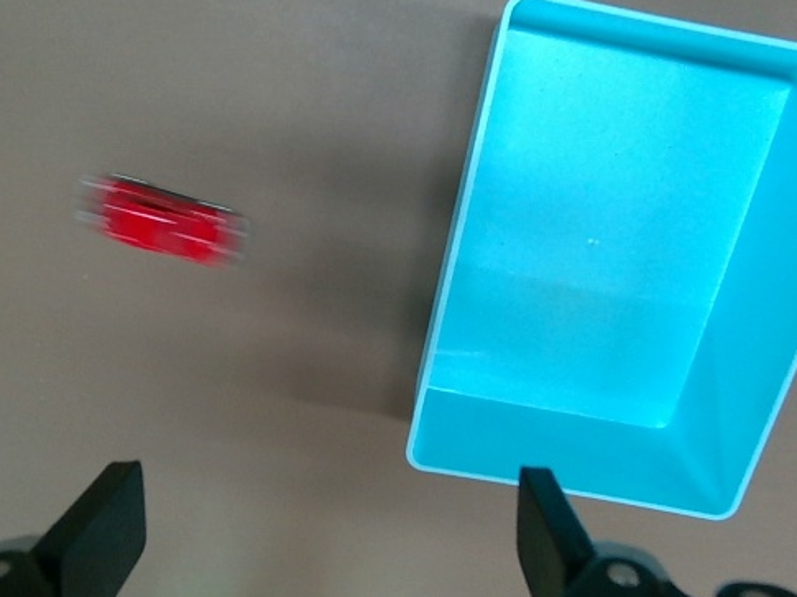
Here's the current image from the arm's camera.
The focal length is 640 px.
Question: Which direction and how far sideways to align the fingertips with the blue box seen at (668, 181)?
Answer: Around 0.235 m right.

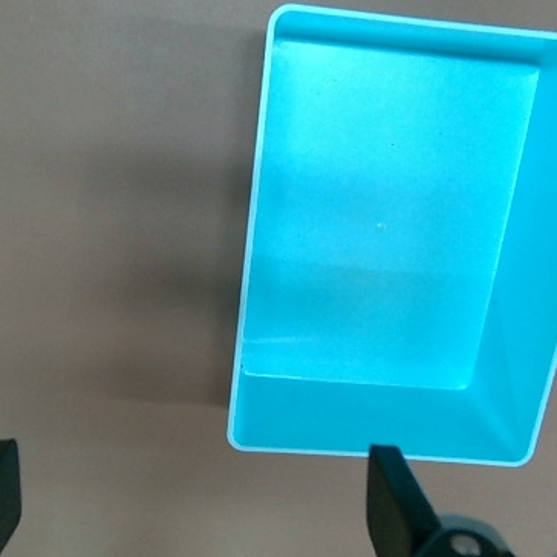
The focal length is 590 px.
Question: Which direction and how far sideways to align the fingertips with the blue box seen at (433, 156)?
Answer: Around 0.178 m right.

